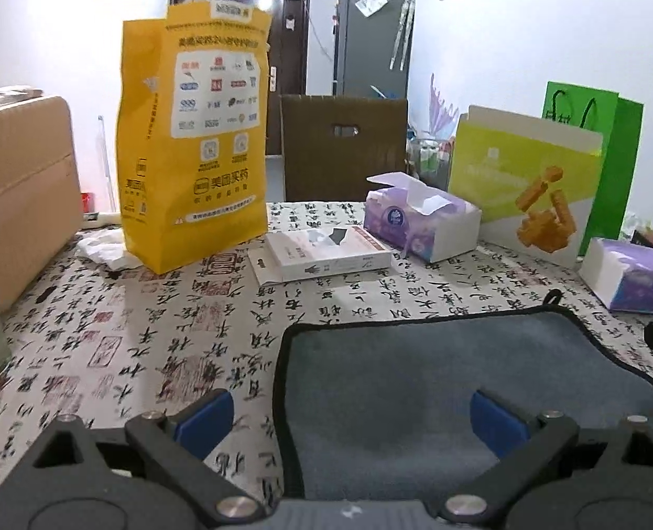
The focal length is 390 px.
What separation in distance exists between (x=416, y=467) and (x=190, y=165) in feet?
1.157

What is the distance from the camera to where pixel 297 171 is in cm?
117.6

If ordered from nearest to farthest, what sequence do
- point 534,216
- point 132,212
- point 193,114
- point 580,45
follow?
point 193,114 < point 132,212 < point 534,216 < point 580,45

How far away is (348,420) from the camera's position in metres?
0.229

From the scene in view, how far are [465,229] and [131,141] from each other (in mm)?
425

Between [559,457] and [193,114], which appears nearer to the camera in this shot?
[559,457]

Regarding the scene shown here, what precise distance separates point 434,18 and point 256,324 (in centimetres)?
255.5

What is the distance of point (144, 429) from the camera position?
0.271 ft

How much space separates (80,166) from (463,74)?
8.345 ft

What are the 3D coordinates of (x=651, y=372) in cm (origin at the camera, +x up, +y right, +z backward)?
(-10.0, 32.2, -27.7)

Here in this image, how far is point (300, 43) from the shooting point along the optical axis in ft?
13.195

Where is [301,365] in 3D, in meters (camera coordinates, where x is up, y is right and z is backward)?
(-0.072, -0.019, -0.276)

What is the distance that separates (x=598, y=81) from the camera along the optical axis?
842 millimetres

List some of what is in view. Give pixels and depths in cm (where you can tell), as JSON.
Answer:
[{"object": "flat white box", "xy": [329, 256], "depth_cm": 42.9}, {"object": "grey towel", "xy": [439, 367], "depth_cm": 28.2}, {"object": "lime snack bag", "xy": [523, 194], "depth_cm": 47.8}, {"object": "yellow paper bag", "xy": [193, 157], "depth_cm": 38.7}, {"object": "tan suitcase", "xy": [4, 194]}, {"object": "open tissue box", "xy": [424, 220], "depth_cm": 45.5}]

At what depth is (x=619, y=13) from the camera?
67.7 cm

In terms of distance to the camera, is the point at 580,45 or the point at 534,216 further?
the point at 580,45

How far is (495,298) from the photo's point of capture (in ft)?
1.312

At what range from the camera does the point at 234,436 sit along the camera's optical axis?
0.777ft
